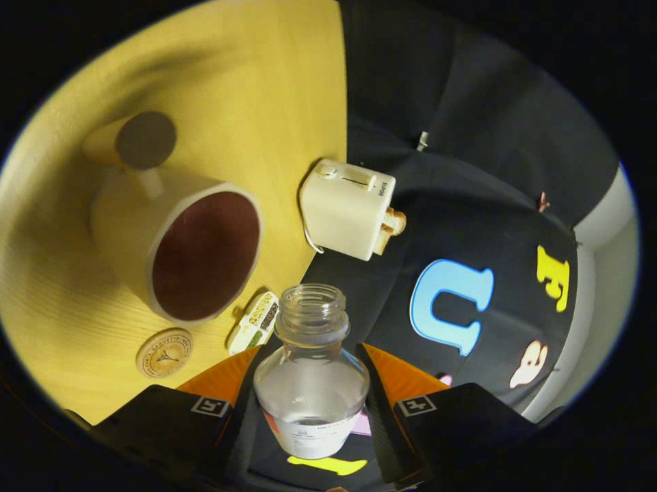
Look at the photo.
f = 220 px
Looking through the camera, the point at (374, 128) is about 85 cm away.
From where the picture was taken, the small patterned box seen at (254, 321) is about 33 cm away.
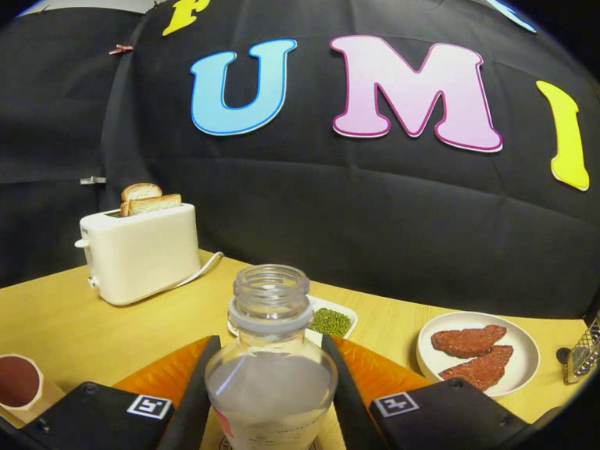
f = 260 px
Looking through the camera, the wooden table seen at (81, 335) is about 23 cm away.
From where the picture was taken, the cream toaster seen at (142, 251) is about 35 cm away.
